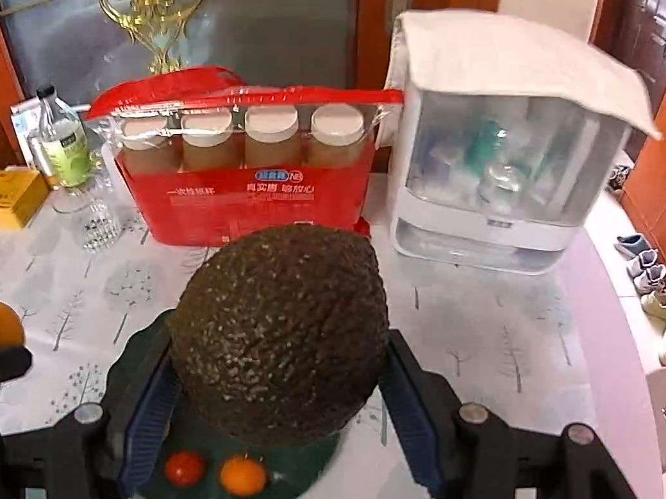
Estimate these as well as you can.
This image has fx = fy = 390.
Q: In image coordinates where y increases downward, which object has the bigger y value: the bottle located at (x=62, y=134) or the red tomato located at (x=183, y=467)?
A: the red tomato
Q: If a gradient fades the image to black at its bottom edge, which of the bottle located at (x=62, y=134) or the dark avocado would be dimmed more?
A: the dark avocado
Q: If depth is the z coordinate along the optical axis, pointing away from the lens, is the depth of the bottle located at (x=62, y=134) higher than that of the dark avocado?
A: yes
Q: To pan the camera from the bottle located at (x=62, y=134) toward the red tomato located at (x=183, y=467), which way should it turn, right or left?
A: right
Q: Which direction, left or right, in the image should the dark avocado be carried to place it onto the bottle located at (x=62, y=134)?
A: left
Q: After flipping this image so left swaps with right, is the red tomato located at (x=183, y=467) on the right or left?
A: right
